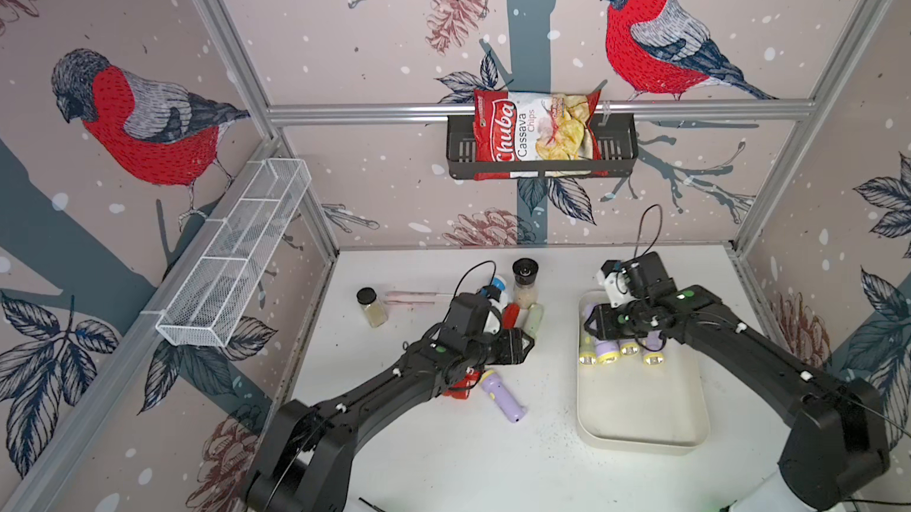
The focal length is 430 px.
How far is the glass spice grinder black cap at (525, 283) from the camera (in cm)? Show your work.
Opposite edges: (525, 258), (525, 308)
Physical size ≈ 13.0 cm
Size in the image = 308 - 258 = 50 px
Distance from the camera = focal length × physical size / size in the image = 430 × 13.0 / 50 = 111.8 cm
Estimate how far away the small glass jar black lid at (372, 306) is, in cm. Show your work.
Opposite edges: (361, 286), (384, 326)
Physical size ≈ 11.7 cm
Size in the image = √((384 - 361)² + (326 - 286)²) = 46 px
Distance from the camera = focal length × physical size / size in the image = 430 × 11.7 / 46 = 109.4 cm
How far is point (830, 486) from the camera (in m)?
0.44
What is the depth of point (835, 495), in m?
0.45
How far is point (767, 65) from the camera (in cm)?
89.8
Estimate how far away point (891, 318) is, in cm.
76.7
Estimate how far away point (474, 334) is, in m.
0.70
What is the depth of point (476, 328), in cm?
69.7
